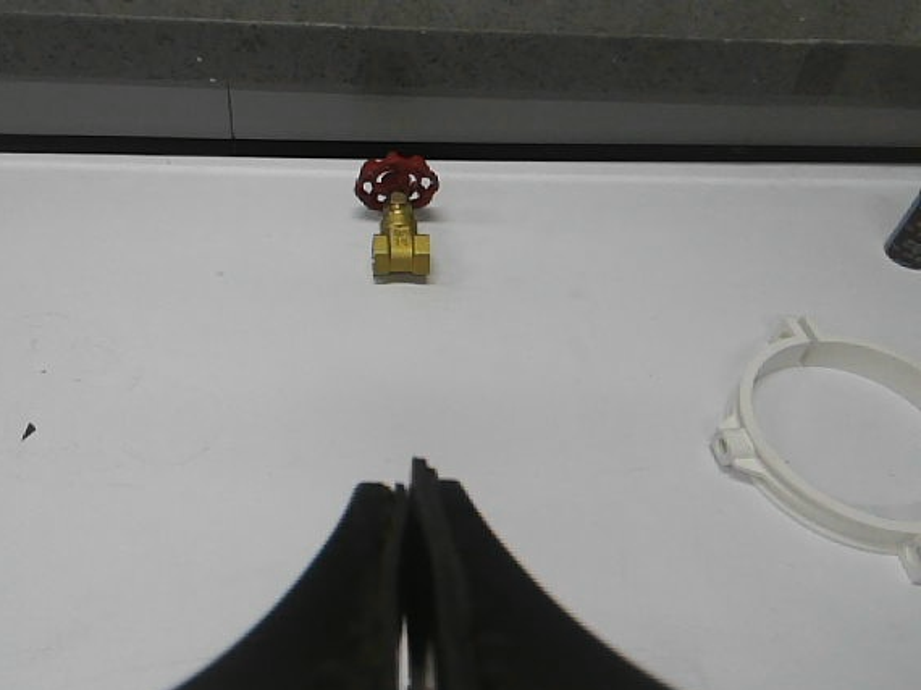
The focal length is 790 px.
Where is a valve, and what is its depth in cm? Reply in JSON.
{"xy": [398, 185], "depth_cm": 48.9}
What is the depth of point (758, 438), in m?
0.39
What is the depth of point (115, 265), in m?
0.47
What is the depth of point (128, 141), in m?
0.54
